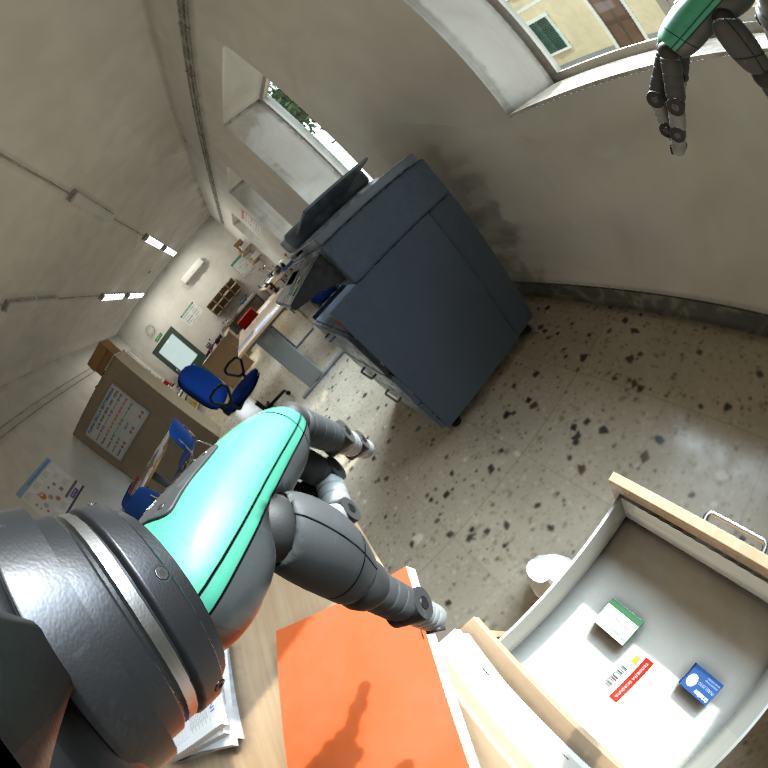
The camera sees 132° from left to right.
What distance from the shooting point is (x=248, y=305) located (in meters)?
8.275

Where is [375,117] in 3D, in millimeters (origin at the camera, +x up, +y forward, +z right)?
(1259, 1220, -40)

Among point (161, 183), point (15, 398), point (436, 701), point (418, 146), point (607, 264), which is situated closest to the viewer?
point (436, 701)

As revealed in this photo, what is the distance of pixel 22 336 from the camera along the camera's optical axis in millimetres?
2554

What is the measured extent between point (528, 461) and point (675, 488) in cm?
54.2

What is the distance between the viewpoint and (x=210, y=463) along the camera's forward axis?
3.58 inches

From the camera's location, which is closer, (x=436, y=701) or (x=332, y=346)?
(x=436, y=701)

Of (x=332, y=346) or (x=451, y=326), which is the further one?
(x=332, y=346)

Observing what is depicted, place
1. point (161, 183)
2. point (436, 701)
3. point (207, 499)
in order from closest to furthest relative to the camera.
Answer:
1. point (207, 499)
2. point (436, 701)
3. point (161, 183)

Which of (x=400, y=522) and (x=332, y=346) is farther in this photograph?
(x=332, y=346)

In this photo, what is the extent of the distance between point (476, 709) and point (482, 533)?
0.930 metres

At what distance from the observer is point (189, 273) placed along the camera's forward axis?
772.8cm

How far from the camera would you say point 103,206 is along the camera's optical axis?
2.678 meters

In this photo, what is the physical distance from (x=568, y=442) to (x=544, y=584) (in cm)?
55.6

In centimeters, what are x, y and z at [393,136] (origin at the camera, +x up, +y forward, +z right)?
(118.1, 128.3, 4.5)

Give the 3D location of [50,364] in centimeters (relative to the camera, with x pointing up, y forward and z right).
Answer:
(35.6, 387.9, -608.4)

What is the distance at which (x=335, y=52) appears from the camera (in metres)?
0.915

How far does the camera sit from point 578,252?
1.144 metres

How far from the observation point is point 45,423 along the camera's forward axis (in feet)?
9.839

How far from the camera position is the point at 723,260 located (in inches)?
23.37

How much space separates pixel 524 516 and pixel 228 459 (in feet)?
3.626

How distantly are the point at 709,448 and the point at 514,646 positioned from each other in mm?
796

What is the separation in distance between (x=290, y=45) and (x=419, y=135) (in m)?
0.840
